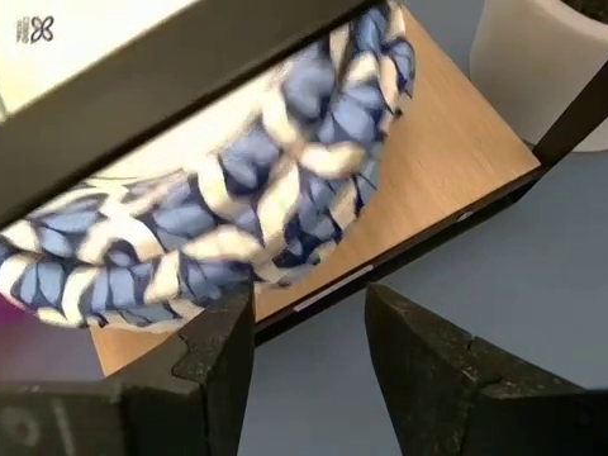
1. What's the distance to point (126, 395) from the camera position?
~35 mm
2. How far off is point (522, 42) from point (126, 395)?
~198 mm
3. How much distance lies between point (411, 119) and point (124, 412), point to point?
~173 mm
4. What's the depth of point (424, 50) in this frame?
~191 mm
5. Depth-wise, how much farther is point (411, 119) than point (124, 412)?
~148 mm
